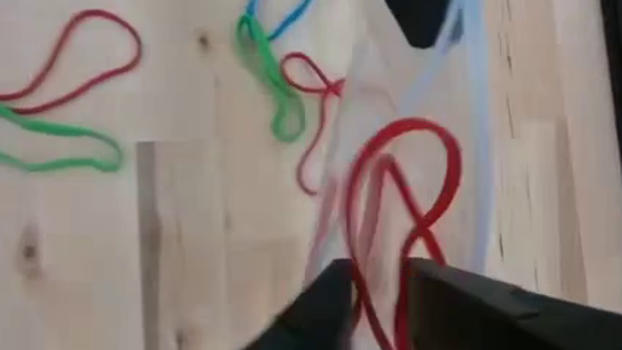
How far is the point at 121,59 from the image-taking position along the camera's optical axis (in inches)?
10.33

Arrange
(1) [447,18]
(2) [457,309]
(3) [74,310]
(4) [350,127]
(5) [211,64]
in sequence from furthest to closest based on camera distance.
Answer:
(4) [350,127], (5) [211,64], (3) [74,310], (1) [447,18], (2) [457,309]

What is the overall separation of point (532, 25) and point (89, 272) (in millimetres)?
345

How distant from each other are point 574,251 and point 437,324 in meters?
0.32

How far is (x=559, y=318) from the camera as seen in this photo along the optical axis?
6.2cm

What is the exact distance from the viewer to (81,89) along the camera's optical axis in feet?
0.83

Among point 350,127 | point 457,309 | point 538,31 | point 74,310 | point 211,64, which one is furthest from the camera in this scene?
point 538,31

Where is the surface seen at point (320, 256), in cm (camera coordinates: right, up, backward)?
(0.6, -4.8, -28.1)

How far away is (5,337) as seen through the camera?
22.7 cm

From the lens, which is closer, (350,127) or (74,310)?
(74,310)

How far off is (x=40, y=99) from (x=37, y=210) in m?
0.06

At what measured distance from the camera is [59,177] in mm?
244

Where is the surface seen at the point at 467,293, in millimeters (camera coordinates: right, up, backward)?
(26, -20, -78)

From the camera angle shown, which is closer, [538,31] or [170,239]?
[170,239]

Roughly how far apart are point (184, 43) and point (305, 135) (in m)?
0.09

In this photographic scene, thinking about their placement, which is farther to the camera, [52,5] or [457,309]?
[52,5]

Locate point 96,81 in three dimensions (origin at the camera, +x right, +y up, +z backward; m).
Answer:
(-0.112, 0.048, -0.257)

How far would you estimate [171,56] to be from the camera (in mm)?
271

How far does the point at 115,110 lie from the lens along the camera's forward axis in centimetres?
25.7

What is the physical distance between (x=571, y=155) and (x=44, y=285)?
356mm

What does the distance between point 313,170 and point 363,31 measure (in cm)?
9.9

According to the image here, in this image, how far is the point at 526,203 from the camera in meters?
0.34

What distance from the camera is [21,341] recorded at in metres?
0.23
